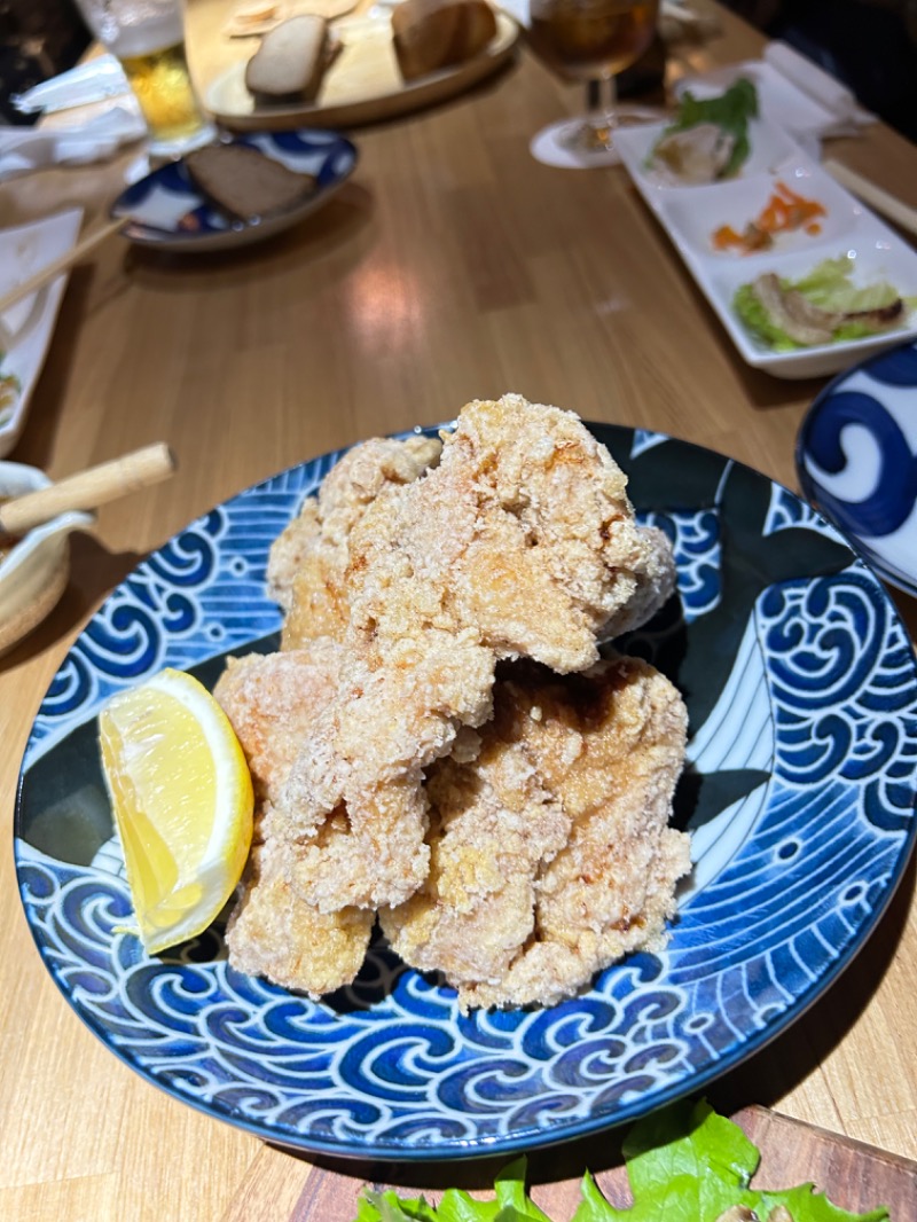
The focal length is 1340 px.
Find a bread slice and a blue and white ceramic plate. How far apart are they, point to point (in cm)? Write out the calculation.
Bread slice: pixel (245, 180), depth ≈ 74.2 cm
Blue and white ceramic plate: pixel (212, 226), depth ≈ 73.8 cm
Gap in the image plane ≈ 3.2 cm
Depth gap = 74.2 − 73.8 = 0.4 cm
Total distance = √(gap in the image plane² + depth gap²) = √(3.2² + 0.4²) = 3.2 cm
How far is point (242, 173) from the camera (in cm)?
74.6
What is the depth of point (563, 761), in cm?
42.2
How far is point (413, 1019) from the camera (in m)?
0.41
